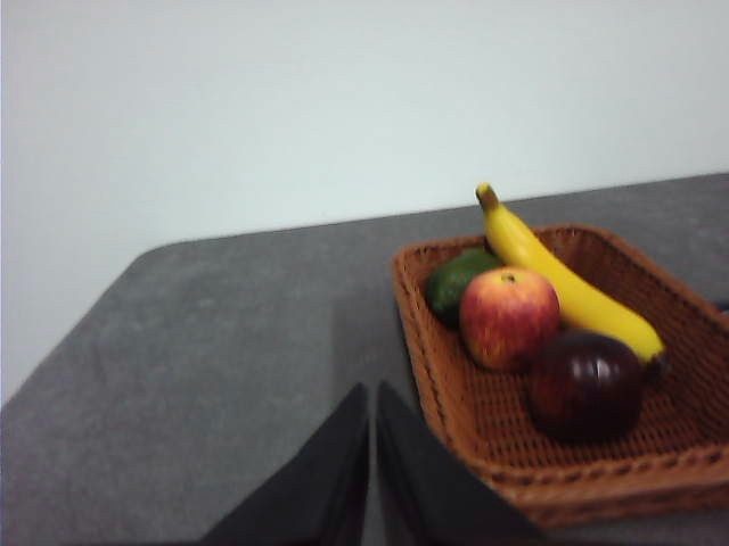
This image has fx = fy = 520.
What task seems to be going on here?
Probably picking or placing fruit

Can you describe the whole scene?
A brown basket stands on the right side of a dark grey table, with a pale wall behind it. It holds a yellow banana, a red and yellow apple, a dark purple round fruit and a dark green fruit. The tips of a dark gripper show at the bottom of the view, and the left part of the table is bare.

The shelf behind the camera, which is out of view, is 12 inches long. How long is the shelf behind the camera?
12 inches

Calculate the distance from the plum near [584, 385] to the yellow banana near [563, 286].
12.6 centimetres

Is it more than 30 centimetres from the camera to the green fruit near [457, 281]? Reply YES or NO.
YES

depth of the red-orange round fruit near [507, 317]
34.1 centimetres

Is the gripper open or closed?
Closed, or very nearly

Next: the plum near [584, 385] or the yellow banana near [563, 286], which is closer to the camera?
the plum

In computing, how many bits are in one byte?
Eight bits

